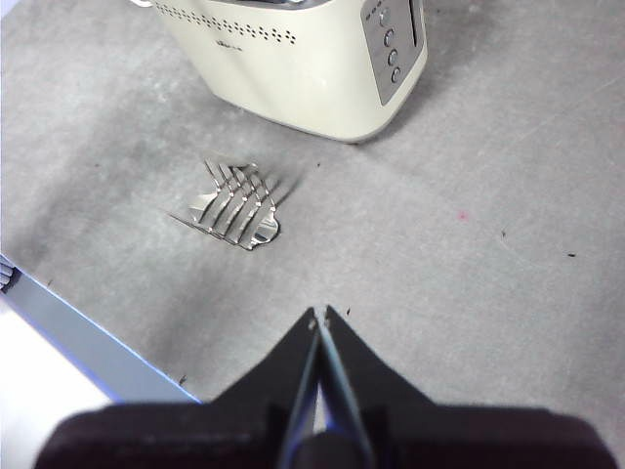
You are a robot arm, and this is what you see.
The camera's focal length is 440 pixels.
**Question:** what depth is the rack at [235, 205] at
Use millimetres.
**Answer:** Around 469 mm.

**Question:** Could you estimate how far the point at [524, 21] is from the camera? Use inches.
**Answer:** Around 18.5 in.

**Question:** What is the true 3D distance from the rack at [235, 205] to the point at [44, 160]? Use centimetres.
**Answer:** Around 31.5 cm.

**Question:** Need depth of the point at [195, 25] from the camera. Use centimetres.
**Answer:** Around 40.0 cm.

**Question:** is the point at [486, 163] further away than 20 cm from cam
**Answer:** Yep.

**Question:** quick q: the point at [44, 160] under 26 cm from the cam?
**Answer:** Nope.

